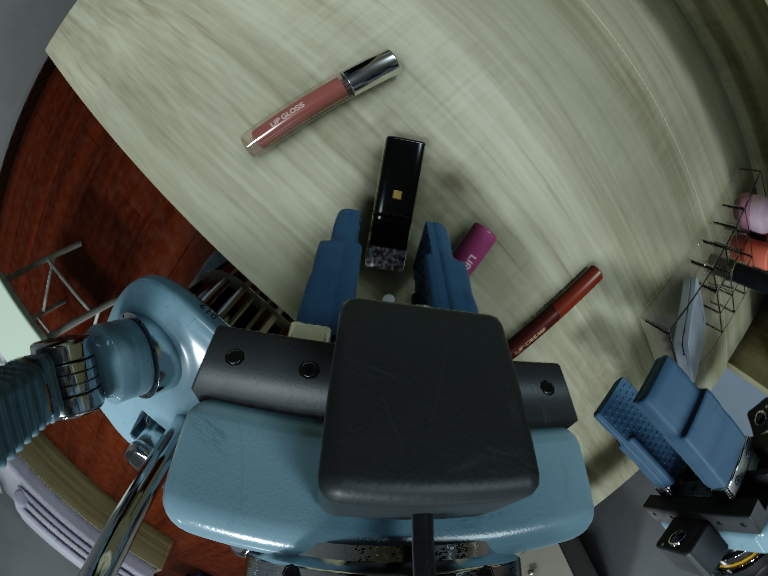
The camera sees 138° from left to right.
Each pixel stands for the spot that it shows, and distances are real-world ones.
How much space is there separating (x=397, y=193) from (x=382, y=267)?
37 mm

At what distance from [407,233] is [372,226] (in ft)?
0.058

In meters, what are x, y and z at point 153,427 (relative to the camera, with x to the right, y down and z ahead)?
(-0.508, 0.307, 0.524)

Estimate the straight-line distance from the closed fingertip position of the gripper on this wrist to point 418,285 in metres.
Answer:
0.030

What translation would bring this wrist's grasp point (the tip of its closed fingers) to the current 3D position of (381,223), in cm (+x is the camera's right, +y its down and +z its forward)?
(-0.4, -0.7, -0.4)

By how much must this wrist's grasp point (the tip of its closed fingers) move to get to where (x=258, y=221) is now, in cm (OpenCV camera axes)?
(-7.3, -1.3, 1.1)

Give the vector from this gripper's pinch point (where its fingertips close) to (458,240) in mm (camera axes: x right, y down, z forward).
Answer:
(40, -3, 21)

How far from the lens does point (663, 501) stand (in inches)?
4.18

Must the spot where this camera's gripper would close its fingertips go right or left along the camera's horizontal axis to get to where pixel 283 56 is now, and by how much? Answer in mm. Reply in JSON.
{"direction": "left", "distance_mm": 59}

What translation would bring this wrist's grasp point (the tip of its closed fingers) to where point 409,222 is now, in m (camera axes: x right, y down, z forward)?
(0.010, -0.008, -0.003)

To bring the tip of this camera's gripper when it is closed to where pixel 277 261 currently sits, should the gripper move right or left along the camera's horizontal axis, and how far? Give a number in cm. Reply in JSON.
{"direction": "left", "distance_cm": 6.3}

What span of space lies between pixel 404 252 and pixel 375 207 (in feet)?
0.087

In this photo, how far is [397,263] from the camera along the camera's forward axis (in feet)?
0.521

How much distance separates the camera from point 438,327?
54mm

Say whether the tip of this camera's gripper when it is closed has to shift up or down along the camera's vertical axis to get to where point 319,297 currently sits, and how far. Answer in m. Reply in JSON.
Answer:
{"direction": "down", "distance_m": 0.027}

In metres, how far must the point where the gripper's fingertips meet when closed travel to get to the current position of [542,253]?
0.101

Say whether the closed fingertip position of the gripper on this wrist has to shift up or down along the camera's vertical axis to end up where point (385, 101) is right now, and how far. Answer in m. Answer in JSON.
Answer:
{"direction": "up", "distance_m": 0.076}

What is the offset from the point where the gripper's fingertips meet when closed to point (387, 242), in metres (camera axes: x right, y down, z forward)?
(-0.001, 0.002, -0.001)

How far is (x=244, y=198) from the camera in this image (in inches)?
6.40

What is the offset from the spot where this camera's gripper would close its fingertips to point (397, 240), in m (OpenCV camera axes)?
(0.004, 0.001, -0.001)
